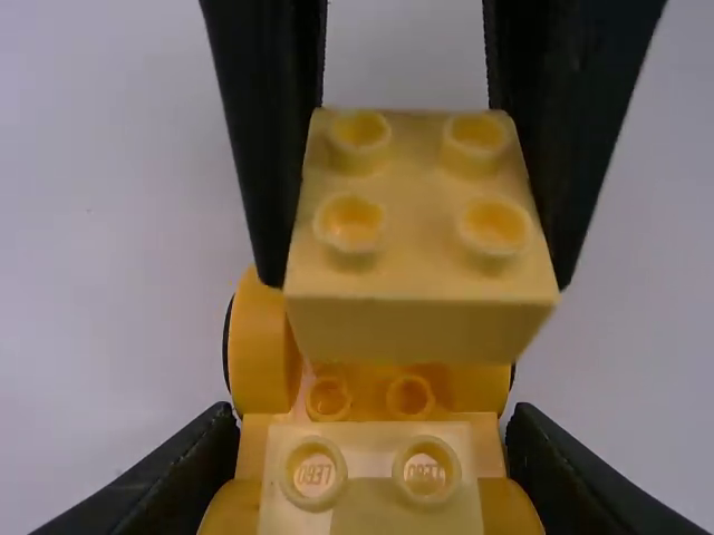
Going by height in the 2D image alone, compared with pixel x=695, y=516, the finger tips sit higher.
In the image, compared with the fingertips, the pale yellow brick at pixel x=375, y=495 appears lower.
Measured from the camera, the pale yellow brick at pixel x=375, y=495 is 6.5 cm away.
